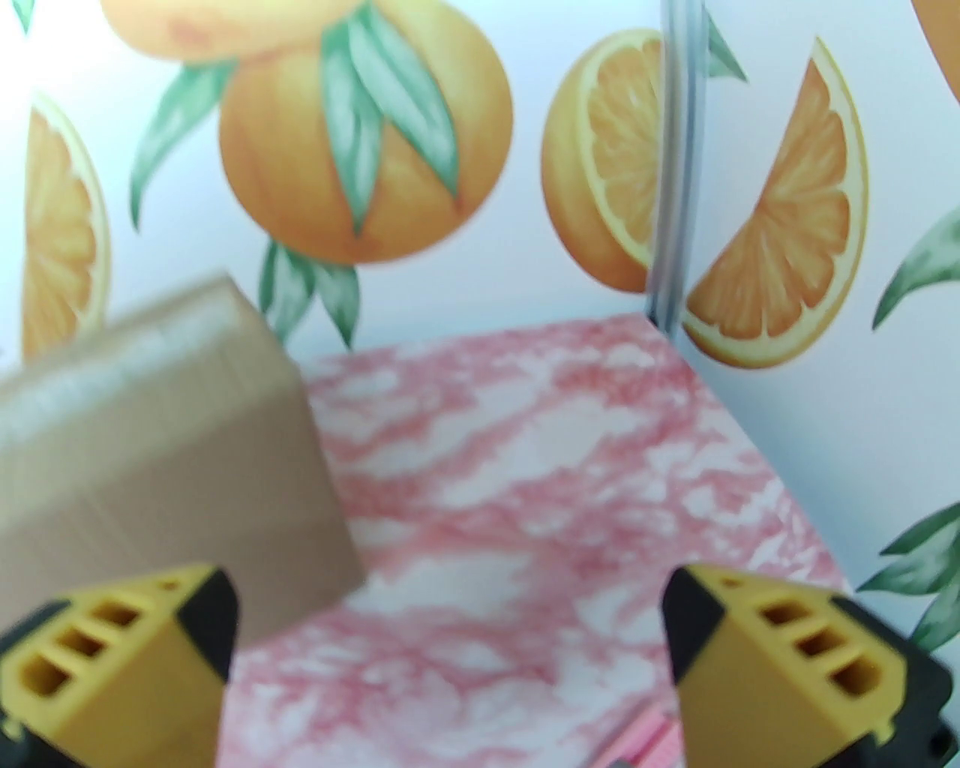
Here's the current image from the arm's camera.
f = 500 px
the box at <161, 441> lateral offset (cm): left 10.8
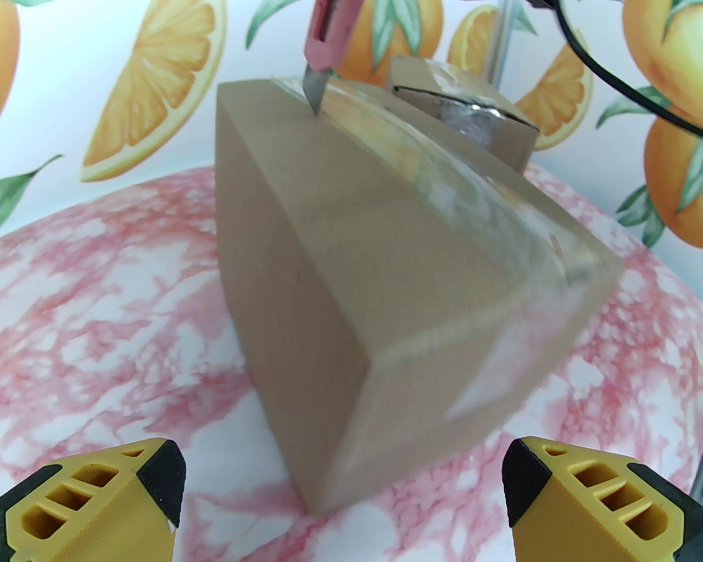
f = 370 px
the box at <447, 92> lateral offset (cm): right 10.3
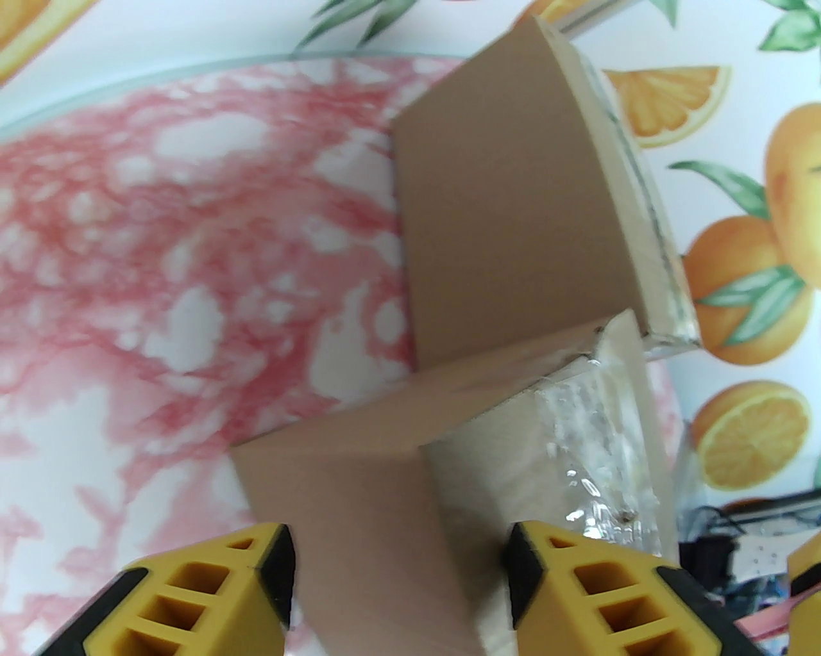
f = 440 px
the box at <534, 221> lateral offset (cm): right 8.7
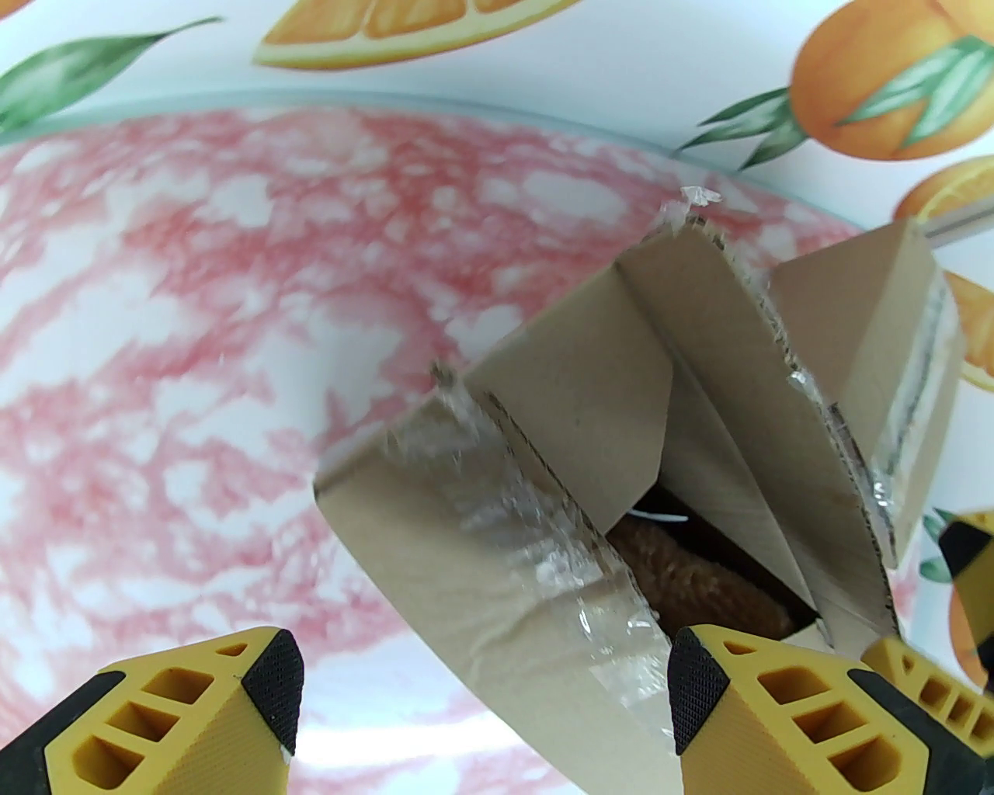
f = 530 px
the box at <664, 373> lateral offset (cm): right 7.1
